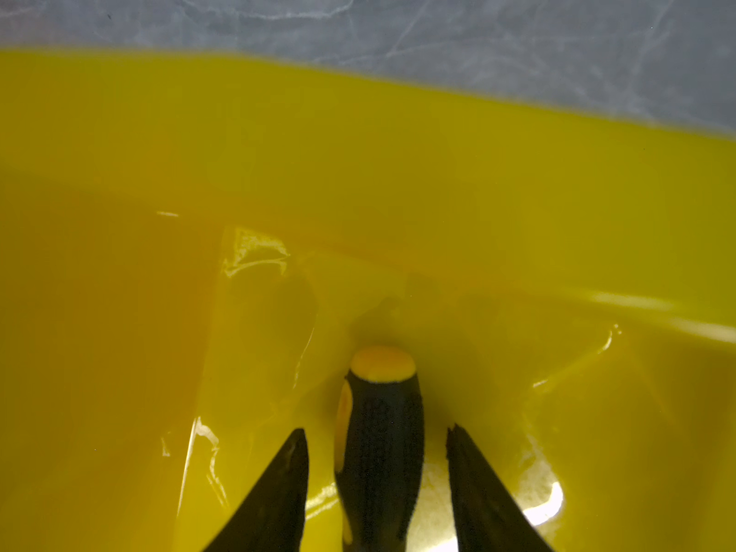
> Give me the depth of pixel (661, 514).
From the viewpoint of this photo, pixel (661, 514) is 8.8 cm away.
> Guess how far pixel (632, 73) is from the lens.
Pixel (632, 73) has a depth from the camera of 8.6 cm.
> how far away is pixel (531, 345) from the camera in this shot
The range from the camera to pixel (531, 345) is 9.3 cm.
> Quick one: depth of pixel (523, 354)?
The distance from the camera to pixel (523, 354) comes out to 9.4 cm.
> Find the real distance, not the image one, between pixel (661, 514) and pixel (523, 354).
Measured point to point, pixel (661, 514) and pixel (523, 354) are 5.6 cm apart.
